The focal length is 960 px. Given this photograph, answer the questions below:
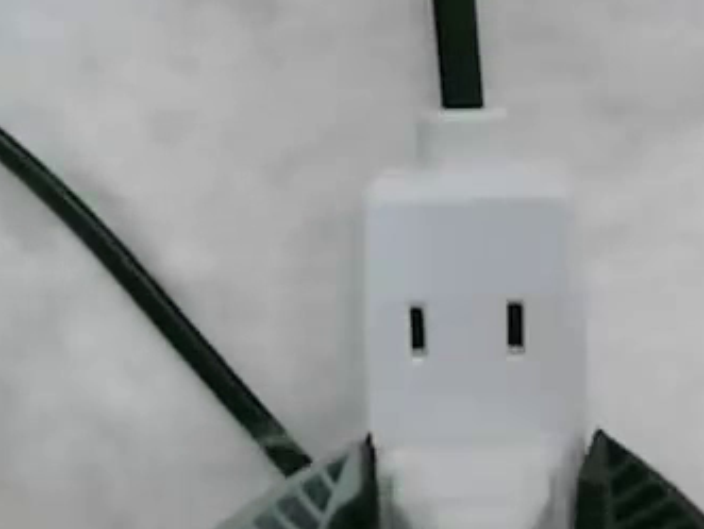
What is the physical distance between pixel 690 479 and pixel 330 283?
2.38 inches

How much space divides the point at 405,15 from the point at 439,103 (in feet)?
0.043

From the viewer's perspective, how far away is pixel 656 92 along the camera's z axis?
0.431 feet

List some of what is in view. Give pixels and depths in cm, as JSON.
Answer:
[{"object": "white outlet socket", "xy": [471, 317], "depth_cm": 11.7}]

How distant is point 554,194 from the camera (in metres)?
0.113

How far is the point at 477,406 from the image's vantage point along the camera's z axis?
0.386 ft

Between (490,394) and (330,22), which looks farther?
(330,22)

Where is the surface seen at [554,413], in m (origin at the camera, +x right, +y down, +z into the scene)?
(0.025, 0.018, 0.116)

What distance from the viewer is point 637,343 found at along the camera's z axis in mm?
136

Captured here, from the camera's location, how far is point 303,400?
0.146 m

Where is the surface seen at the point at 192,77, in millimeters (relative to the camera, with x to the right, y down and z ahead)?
(-23, -27, 143)

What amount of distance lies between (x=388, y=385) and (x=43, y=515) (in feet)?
0.225

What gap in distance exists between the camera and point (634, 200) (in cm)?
13.4

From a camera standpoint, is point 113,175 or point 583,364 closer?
point 583,364

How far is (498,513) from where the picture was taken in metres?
0.109

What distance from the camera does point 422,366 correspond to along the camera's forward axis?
11.8 centimetres

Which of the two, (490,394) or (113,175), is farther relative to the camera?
(113,175)

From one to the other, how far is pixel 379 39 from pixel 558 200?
40 millimetres
